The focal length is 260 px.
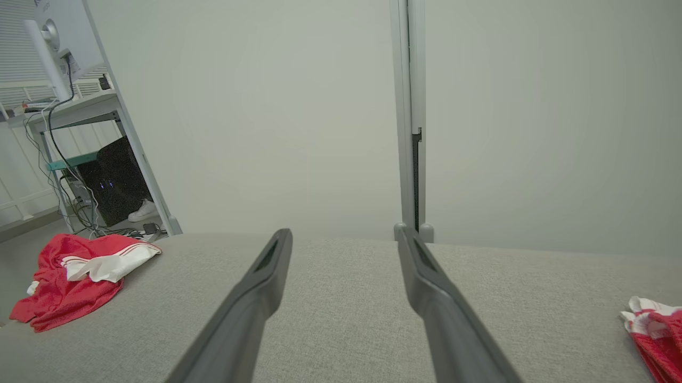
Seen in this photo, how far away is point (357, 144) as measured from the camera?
0.708 metres

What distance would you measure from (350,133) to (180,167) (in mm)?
680

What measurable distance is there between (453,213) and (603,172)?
320mm

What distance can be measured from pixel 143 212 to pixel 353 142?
1911 mm

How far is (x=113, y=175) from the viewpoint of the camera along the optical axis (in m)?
1.730

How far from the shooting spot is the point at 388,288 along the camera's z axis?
0.317 m

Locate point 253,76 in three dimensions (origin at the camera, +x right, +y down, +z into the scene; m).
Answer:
(-0.242, -0.381, 0.724)

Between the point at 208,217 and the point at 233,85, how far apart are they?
0.529 m

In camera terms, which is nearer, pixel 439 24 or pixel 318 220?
pixel 439 24

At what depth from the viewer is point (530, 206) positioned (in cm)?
62.2

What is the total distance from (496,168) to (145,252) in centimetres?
75.8

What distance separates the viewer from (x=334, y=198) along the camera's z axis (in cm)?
80.4

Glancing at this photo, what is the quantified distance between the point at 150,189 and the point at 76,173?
36.54 inches

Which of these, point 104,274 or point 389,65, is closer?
point 104,274

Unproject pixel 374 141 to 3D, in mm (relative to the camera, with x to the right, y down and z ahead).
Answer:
(90, -189, 689)

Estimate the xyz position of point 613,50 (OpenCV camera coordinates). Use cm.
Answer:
(50.9, -30.5, 45.7)

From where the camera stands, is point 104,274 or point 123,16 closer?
point 104,274

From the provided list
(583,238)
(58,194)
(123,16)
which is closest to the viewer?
(583,238)

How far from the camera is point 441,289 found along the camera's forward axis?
0.076 metres

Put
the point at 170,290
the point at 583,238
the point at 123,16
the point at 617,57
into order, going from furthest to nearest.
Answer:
the point at 123,16, the point at 583,238, the point at 617,57, the point at 170,290

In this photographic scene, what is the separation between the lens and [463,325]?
6.5 centimetres

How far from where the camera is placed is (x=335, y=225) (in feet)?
2.774

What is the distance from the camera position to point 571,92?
1.662 ft
